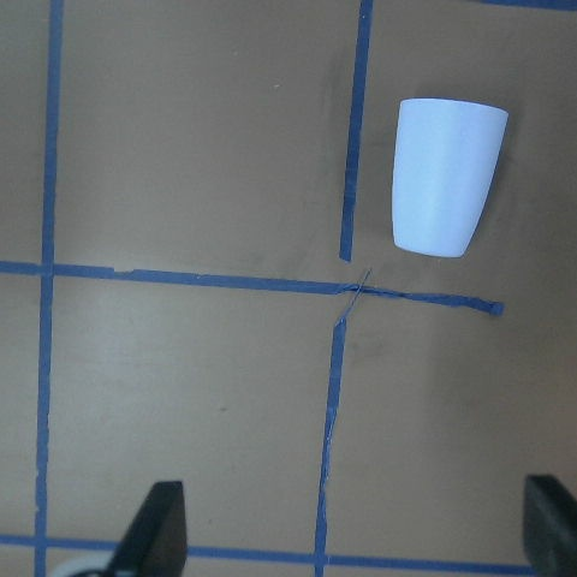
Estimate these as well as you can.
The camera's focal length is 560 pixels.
Operator: Give the two-axis move, ignoring depth, that centers the gripper on the cup. In m, please.
Robot: 0.086 right and 0.113 up
Operator: How far is the cup from where the picture was taken (m)? Digits only.
Robot: 0.397
